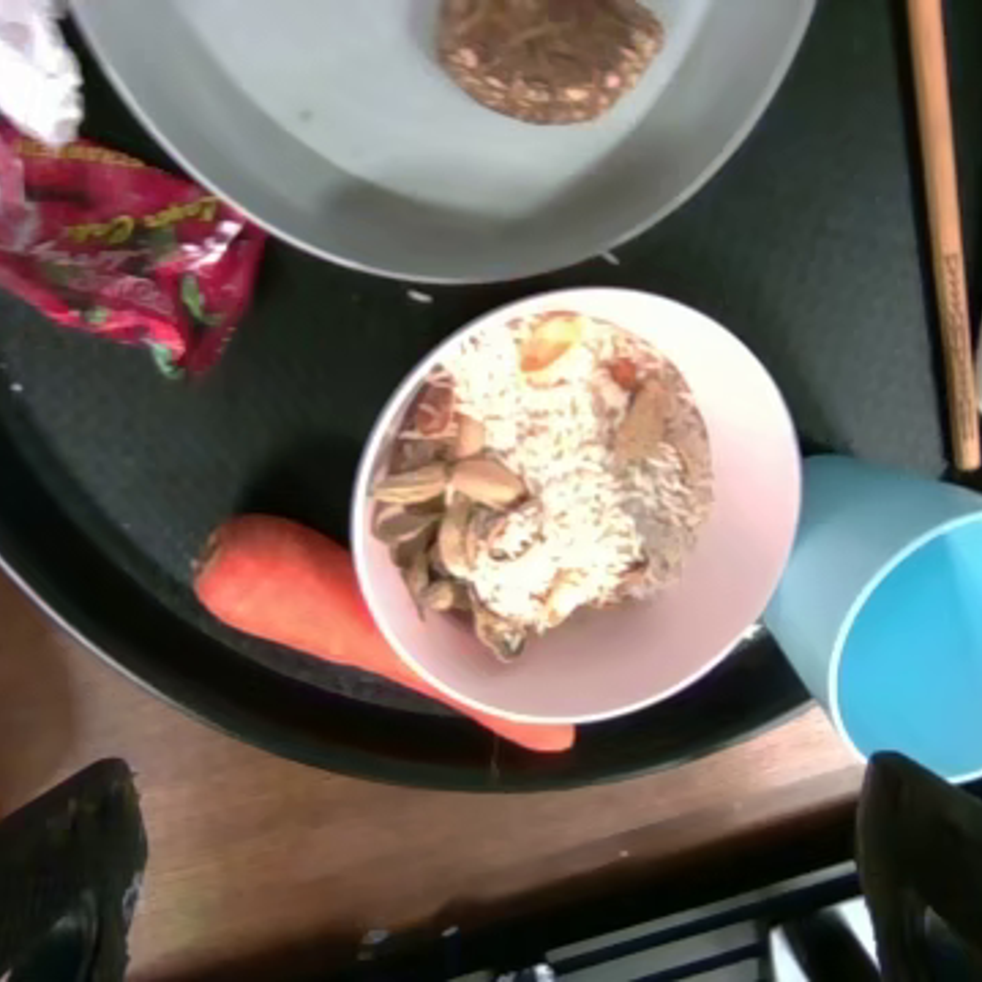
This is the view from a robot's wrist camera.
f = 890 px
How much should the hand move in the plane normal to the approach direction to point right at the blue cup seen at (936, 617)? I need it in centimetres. Right by 13.1 cm, down by 8.2 cm.
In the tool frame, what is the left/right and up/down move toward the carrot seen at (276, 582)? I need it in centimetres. Left by 6.1 cm, down by 5.3 cm.
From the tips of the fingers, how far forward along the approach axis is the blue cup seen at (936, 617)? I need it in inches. ~6.1 in.
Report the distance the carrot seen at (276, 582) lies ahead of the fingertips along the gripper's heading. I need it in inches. ~5.1 in.
